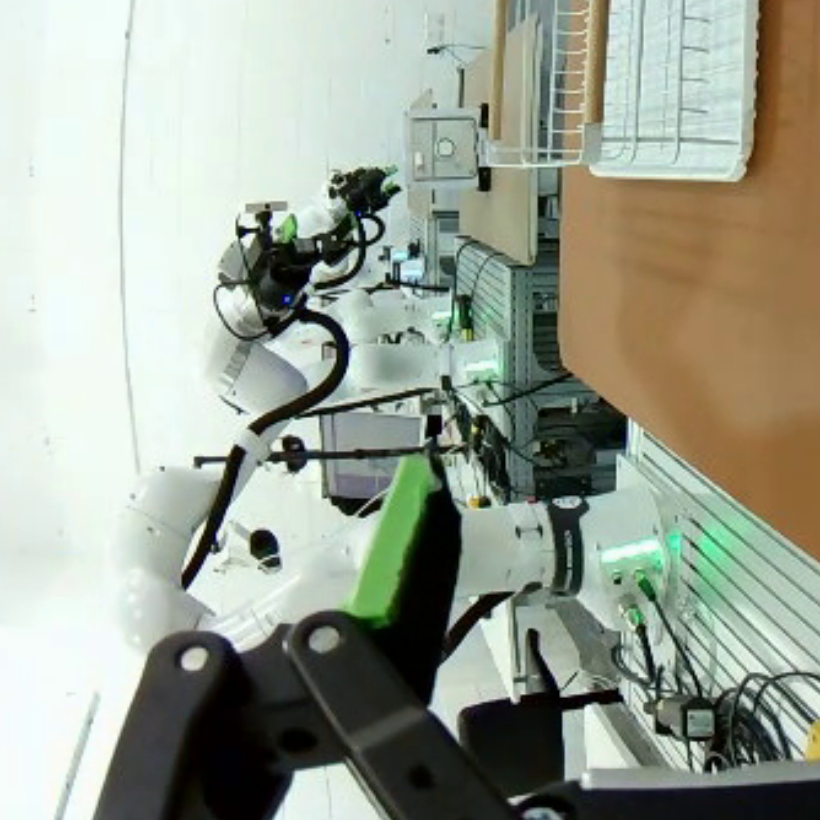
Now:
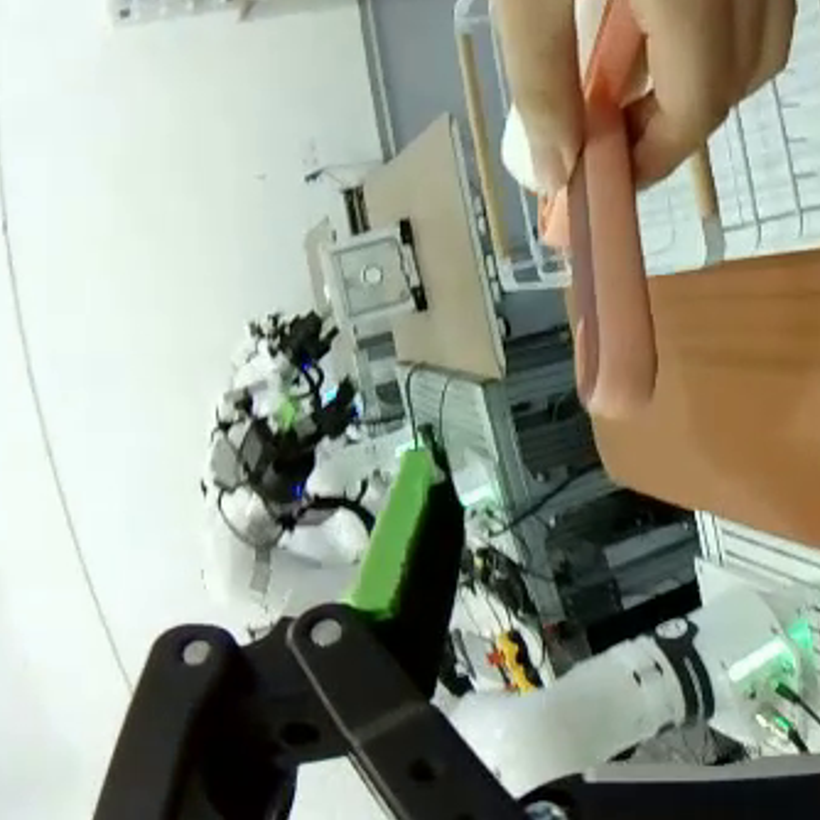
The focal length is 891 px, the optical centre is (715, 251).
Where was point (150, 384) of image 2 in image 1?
[233, 209]
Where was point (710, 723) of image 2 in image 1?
[577, 596]
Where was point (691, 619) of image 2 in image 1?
[587, 500]
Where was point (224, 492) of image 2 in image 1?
[224, 286]
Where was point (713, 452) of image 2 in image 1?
[626, 350]
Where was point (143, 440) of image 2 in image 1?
[213, 260]
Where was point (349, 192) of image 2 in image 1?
[462, 71]
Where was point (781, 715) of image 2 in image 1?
[637, 608]
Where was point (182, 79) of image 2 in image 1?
out of view
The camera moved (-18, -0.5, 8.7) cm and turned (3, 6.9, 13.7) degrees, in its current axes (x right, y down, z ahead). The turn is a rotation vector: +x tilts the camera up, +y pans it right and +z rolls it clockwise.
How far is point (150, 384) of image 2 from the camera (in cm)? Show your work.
In image 1: (233, 209)
Lens distortion: too large to triangulate
Depth by eye ≈ 437.0 cm
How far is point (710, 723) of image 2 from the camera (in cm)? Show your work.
In image 1: (577, 596)
Lens distortion: too large to triangulate
Depth by eye ≈ 96.0 cm
